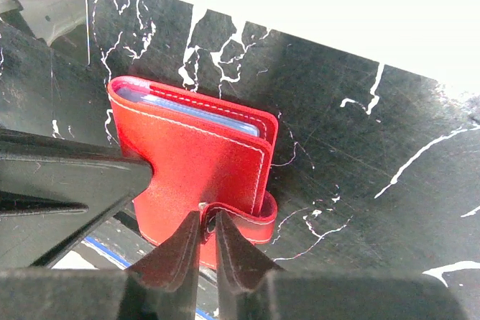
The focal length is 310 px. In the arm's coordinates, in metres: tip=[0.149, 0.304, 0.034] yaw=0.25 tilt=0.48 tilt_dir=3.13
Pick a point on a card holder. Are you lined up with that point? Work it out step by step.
Card holder: pixel (209, 158)
Spot straight below the gripper: (207, 215)
Offset right in the image ~ -0.002 m
Offset up in the image ~ 0.028 m
Image right, in the arm's axes = (cos(yaw), sin(yaw)) = (cos(0.25), sin(0.25)) = (0.969, 0.247)
Image up, in the arm's axes = (-sin(yaw), cos(yaw)) = (-0.247, 0.969)
Move = offset right * image right + offset up * image up = -0.002 * (0.969, 0.247) + 0.028 * (-0.247, 0.969) = (-0.009, 0.027) m
Goal = tip + move = (0.149, 0.304) + (-0.009, 0.027) = (0.140, 0.331) m
Distance to move = sqrt((-0.009)**2 + 0.027**2) = 0.028 m
Lined up (within 0.02 m)? 0.028 >= 0.02, so no
